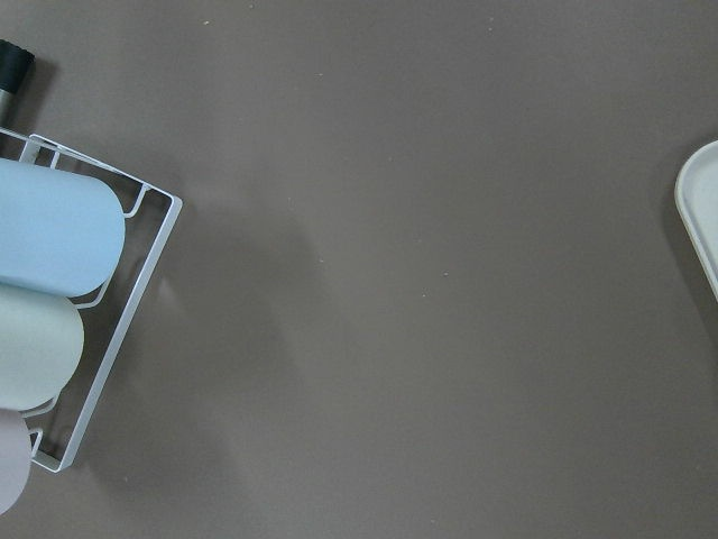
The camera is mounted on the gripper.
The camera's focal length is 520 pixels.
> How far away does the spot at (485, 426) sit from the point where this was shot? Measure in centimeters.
That's 36.3 centimeters.
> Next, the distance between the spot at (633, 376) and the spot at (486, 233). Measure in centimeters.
13.8 centimeters or so.
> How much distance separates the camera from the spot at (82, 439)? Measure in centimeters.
40.1 centimeters or so.
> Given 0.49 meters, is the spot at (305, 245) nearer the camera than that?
yes
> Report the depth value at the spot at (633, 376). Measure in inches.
The spot at (633, 376) sits about 13.8 inches away.
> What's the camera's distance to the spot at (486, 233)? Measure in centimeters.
I'd estimate 36.7 centimeters.
